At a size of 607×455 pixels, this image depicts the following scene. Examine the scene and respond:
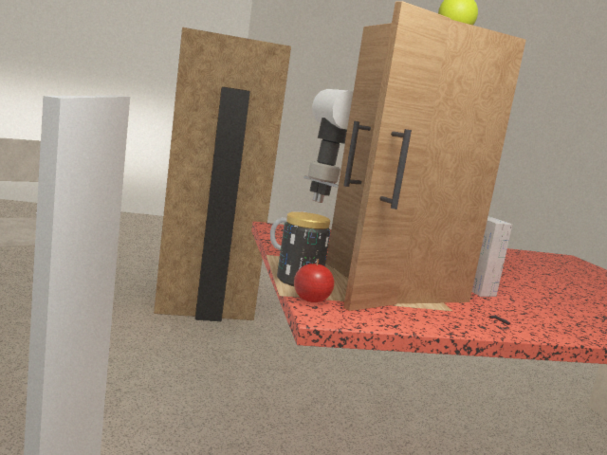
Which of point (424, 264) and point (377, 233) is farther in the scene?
point (424, 264)

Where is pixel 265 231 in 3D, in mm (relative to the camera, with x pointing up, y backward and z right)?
(-11, -1432, -96)

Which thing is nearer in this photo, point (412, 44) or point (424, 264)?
point (412, 44)

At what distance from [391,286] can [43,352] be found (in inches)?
21.53

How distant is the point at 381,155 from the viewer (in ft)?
2.902

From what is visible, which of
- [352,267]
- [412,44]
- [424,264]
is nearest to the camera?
[412,44]

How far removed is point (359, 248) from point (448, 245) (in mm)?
210

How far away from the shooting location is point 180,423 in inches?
82.60

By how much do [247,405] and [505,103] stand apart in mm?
1695

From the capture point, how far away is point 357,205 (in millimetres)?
1101

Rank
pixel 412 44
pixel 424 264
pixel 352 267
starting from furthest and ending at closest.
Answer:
pixel 424 264
pixel 352 267
pixel 412 44

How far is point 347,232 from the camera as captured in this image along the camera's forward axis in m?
1.129

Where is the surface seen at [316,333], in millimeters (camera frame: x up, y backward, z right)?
(-157, -842, 19)

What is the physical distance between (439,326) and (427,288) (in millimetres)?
116

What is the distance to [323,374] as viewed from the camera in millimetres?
2656

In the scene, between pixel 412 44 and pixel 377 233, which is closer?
pixel 412 44

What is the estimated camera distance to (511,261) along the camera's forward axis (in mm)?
1522

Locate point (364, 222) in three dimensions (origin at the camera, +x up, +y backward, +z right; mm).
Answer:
(8, -898, 97)

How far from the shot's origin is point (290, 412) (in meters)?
2.281

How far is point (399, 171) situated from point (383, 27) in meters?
0.332

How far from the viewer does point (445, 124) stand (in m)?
0.960

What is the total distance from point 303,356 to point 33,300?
2169mm

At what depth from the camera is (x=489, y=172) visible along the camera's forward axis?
1027mm
